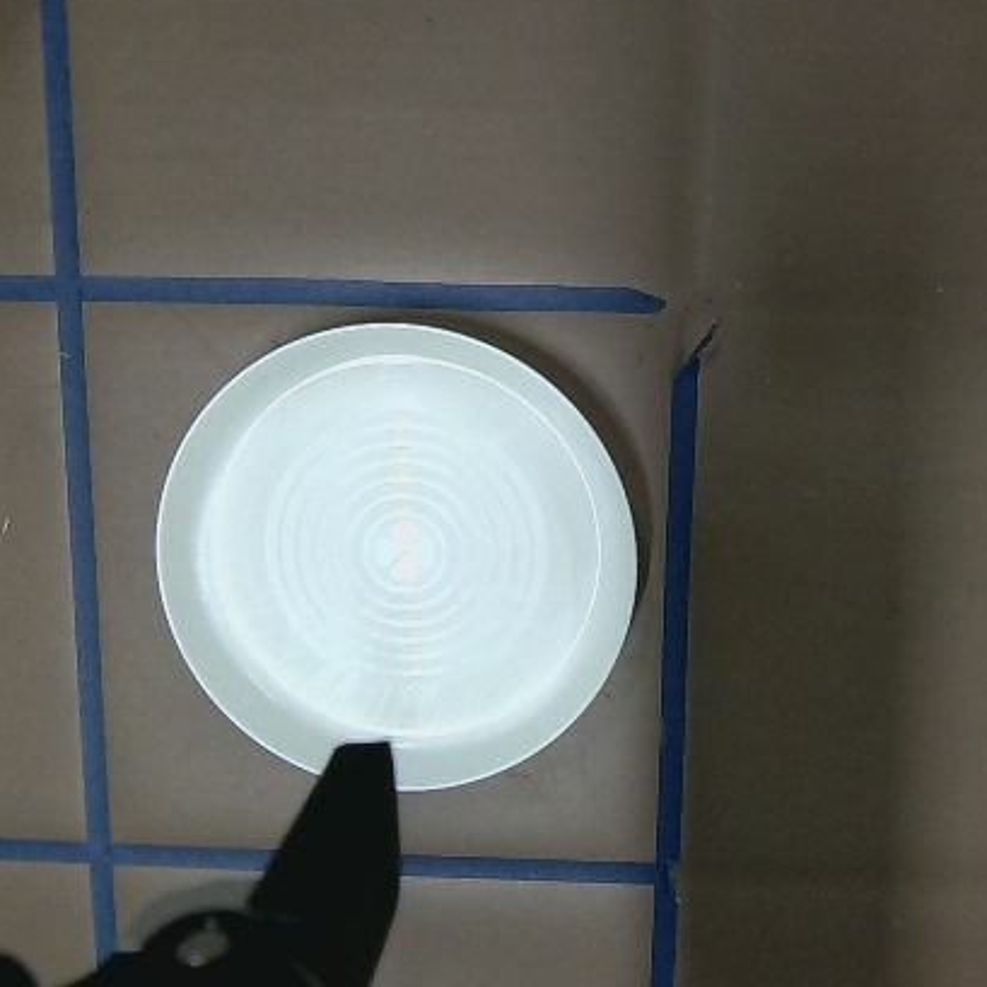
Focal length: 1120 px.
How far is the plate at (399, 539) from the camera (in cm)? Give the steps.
Actual size ≈ 18.4 cm
Edges: (159, 509), (634, 598)
Size in the image = √((634 − 159)² + (598 − 509)²) = 483 px
Depth = focal length × actual size ÷ size in the image = 1120 × 18.4 ÷ 483 = 42.7 cm
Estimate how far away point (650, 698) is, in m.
0.447
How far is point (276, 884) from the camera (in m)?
0.110
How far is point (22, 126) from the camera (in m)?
0.419
